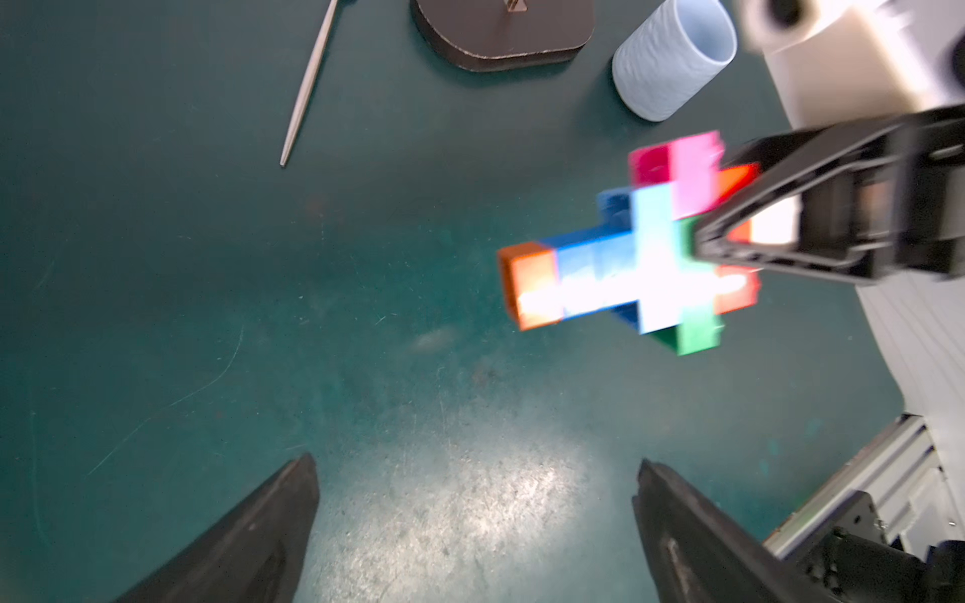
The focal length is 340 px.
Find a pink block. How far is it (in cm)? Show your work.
Pixel: (695, 152)
Edges: (670, 177), (717, 174)
Size in pixels = sqrt((717 - 670)^2 + (177 - 174)^2) = 47 px
Actual size ≈ 2.0 cm
Distance from the camera = focal length * actual size / size in pixels = 340 * 2.0 / 47 = 14.5 cm
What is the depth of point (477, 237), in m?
0.307
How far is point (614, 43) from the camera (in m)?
0.415
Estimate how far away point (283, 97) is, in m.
0.270
